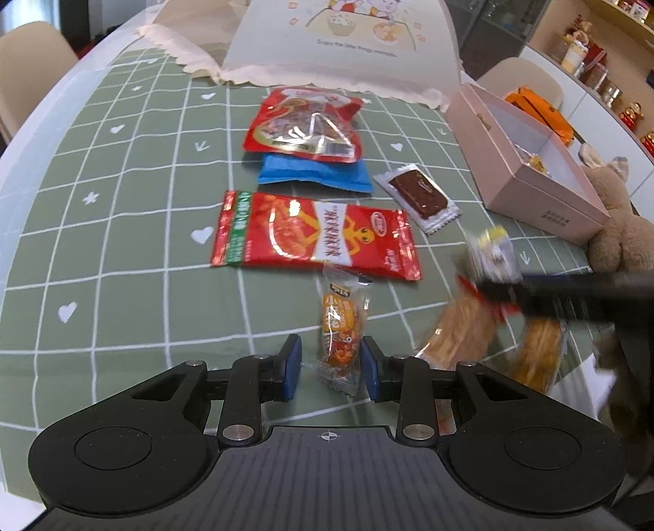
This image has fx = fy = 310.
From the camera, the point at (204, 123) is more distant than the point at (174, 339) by 102 mm.
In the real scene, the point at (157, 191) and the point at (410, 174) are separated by 224 mm, point to point.
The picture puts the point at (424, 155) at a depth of 309 mm.
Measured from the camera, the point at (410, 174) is 276 mm away.
